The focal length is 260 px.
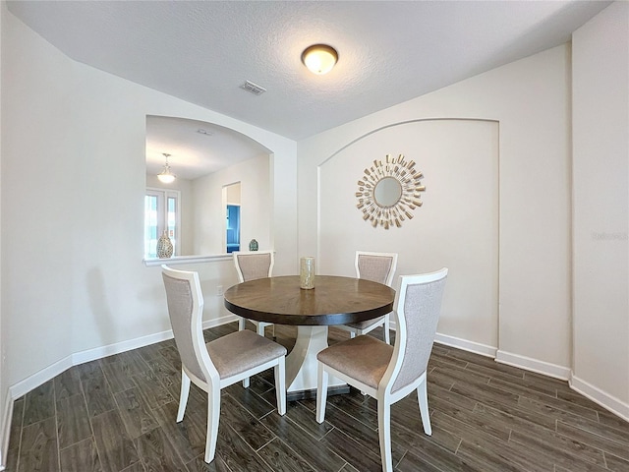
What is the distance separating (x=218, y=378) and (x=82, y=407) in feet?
3.83

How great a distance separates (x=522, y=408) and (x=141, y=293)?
329 centimetres

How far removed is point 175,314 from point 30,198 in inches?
64.0

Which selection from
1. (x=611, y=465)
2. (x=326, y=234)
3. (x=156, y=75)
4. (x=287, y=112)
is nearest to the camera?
(x=611, y=465)

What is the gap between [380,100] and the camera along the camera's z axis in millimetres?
2828

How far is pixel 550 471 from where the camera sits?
122 cm

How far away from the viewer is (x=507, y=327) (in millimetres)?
2250

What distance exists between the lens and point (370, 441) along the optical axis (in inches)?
55.2

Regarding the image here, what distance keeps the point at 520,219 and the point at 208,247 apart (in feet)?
19.2

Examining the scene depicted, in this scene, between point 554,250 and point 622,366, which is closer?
point 622,366

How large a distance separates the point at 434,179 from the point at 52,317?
365 centimetres

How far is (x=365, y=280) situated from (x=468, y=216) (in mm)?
1247

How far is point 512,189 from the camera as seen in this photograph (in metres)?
2.22

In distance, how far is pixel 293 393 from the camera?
5.86 feet

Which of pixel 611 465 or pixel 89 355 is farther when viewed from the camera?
pixel 89 355

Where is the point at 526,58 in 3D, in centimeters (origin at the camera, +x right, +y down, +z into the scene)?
(178, -149, 214)

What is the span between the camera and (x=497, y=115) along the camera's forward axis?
90.4 inches

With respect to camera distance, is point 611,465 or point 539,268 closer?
point 611,465

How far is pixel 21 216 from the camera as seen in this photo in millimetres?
1837

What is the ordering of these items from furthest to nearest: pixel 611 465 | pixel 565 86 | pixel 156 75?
pixel 156 75 → pixel 565 86 → pixel 611 465

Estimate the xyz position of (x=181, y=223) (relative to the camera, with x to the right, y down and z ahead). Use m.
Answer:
(-3.47, -0.32, 6.67)

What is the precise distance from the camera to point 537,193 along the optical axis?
211 cm

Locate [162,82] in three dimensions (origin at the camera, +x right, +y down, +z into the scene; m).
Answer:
(-1.47, -1.49, 2.48)
